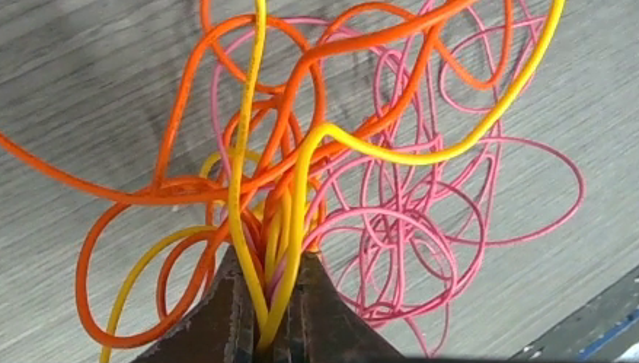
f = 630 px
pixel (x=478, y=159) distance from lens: 229 millimeters.
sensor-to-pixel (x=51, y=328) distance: 162 millimeters.
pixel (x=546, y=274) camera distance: 321 millimeters.
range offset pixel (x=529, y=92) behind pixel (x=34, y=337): 64 millimeters.
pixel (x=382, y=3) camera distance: 163 millimeters.
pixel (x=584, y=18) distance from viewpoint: 218 millimeters.
